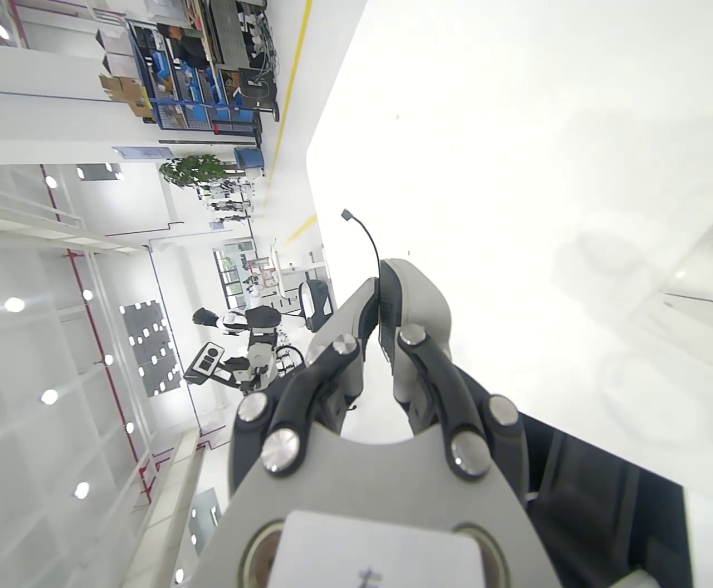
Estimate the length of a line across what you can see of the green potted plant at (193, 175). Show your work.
True size: about 60.5 cm
Edges: (190, 156), (195, 187)
Size in pixels = sqrt((195 - 190)^2 + (187 - 156)^2) = 31 px
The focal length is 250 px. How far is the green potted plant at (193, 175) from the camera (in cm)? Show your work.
Depth = focal length * true size / size in pixels = 250 * 60.5 / 31 = 487.9 cm
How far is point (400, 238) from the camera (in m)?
0.426
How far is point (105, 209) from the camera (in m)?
5.447
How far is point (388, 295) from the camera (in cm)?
11.7
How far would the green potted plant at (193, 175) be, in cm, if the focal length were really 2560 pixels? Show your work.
Depth = focal length * true size / size in pixels = 2560 * 60.5 / 31 = 4996.1 cm
